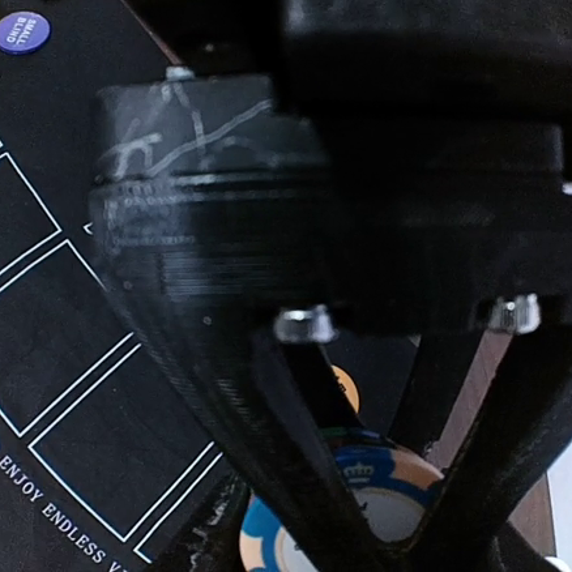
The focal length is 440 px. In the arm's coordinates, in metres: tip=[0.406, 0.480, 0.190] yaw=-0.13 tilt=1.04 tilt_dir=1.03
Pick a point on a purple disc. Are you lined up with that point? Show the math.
Purple disc: at (21, 33)
Spot straight below the gripper: (173, 478)
Gap right in the picture ≈ -0.187 m
Gap up in the picture ≈ 0.279 m
Picture right, in the arm's axes = (cos(yaw), sin(yaw)) = (cos(-0.13), sin(-0.13)) = (0.992, -0.130)
Picture up, in the arm's axes = (-sin(yaw), cos(yaw)) = (0.130, 0.992)
Move = gap right × picture right + gap up × picture up = -0.187 × (0.992, -0.130) + 0.279 × (0.130, 0.992) = (-0.149, 0.301) m
Goal = tip + move = (0.406, 0.480) + (-0.149, 0.301) = (0.257, 0.781) m
Distance to move = √((-0.149)² + 0.301²) = 0.336 m
Lined up (within 0.02 m)? 0.336 ≥ 0.02, so no
